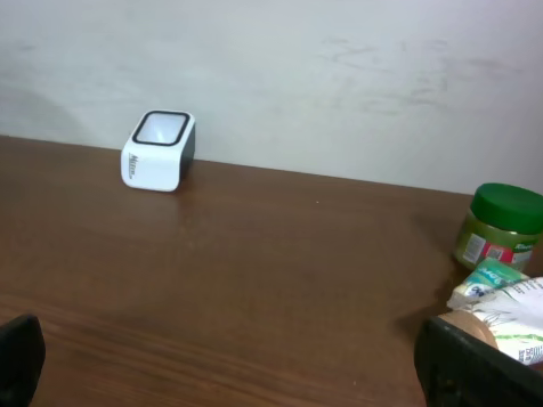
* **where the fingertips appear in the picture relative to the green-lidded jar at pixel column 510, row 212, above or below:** below
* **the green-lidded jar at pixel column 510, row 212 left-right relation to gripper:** right
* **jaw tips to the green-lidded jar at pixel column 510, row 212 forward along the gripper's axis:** 250 millimetres
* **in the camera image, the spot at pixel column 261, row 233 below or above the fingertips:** above
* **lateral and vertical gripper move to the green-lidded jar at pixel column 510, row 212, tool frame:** 276 millimetres right, 87 millimetres down
